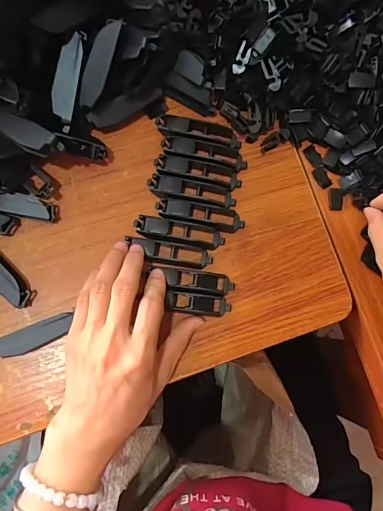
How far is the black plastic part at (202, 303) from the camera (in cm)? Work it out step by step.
Edge pixels: (165, 300), (230, 310)
Actual size ≈ 5.5 cm
Size in pixels = √((230 − 165)² + (310 − 300)²) = 66 px
Focal length ≈ 370 px
Distance = focal length × actual size ÷ size in pixels = 370 × 5.5 ÷ 66 = 30.8 cm
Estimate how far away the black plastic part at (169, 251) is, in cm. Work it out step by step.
Edge pixels: (127, 243), (213, 258)
Actual size ≈ 7.4 cm
Size in pixels = √((213 − 127)² + (258 − 243)²) = 87 px
Distance = focal length × actual size ÷ size in pixels = 370 × 7.4 ÷ 87 = 31.5 cm
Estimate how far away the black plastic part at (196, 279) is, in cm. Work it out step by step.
Edge pixels: (147, 272), (234, 284)
Actual size ≈ 7.3 cm
Size in pixels = √((234 − 147)² + (284 − 272)²) = 88 px
Distance = focal length × actual size ÷ size in pixels = 370 × 7.3 ÷ 88 = 30.7 cm
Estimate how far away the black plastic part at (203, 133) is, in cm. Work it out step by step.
Edge pixels: (155, 122), (238, 138)
Actual size ≈ 7.5 cm
Size in pixels = √((238 − 155)² + (138 − 122)²) = 85 px
Distance = focal length × actual size ÷ size in pixels = 370 × 7.5 ÷ 85 = 32.6 cm
